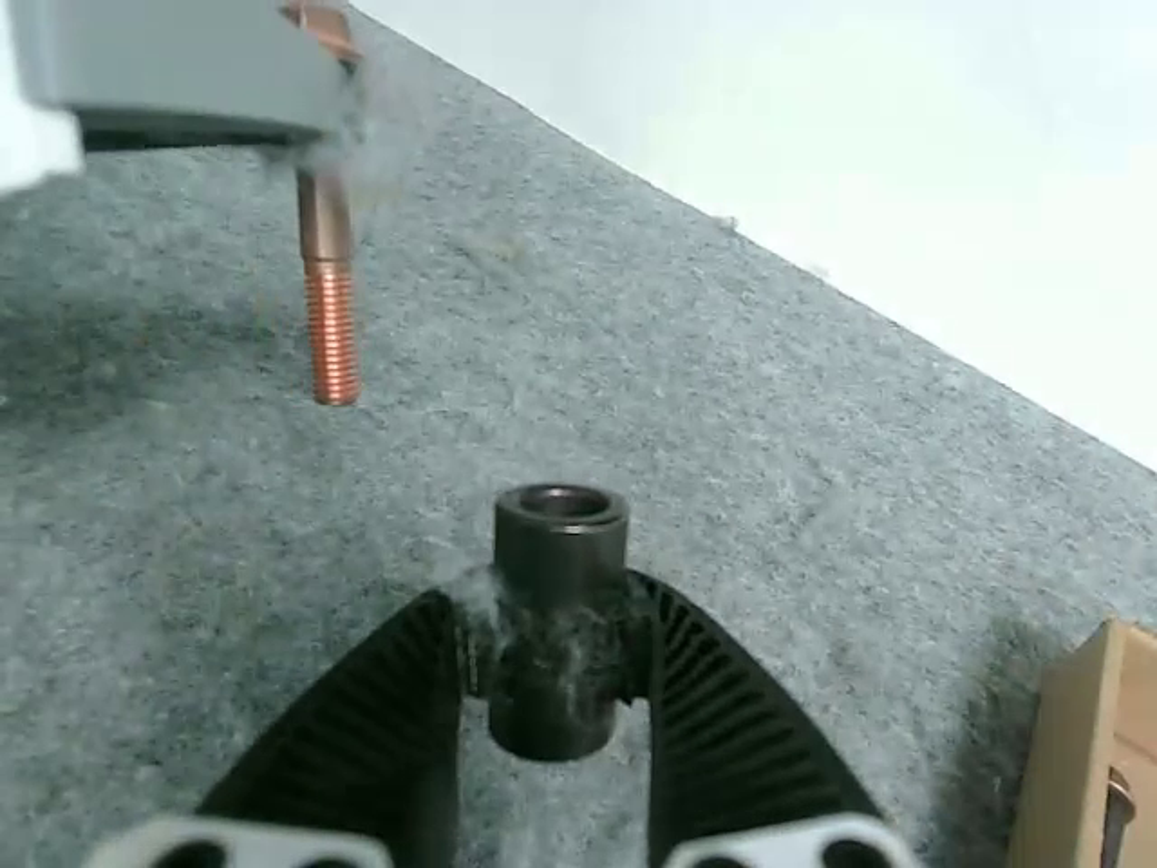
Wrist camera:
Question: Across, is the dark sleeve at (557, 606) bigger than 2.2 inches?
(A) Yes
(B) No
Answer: B

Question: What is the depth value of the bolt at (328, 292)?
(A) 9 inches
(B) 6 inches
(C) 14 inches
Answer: B

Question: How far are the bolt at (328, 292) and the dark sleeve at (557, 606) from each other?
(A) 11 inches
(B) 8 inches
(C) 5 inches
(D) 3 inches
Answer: D

